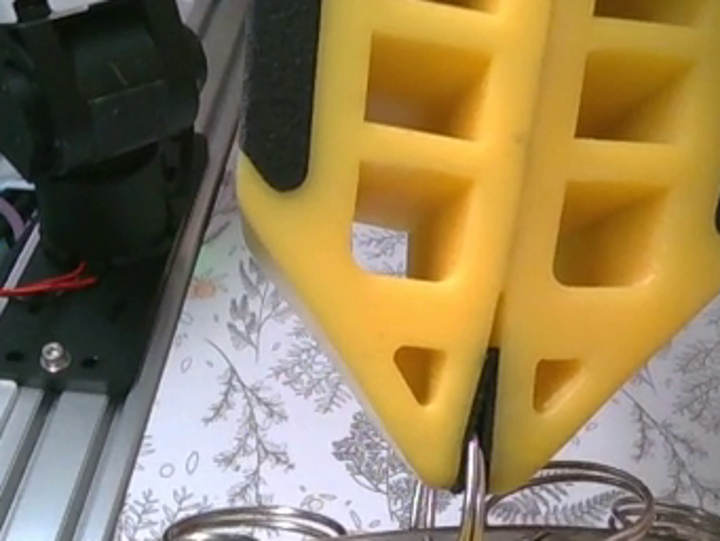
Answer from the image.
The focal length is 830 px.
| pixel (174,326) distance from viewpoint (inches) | 16.8 |
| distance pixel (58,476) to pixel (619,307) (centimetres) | 33.2 |
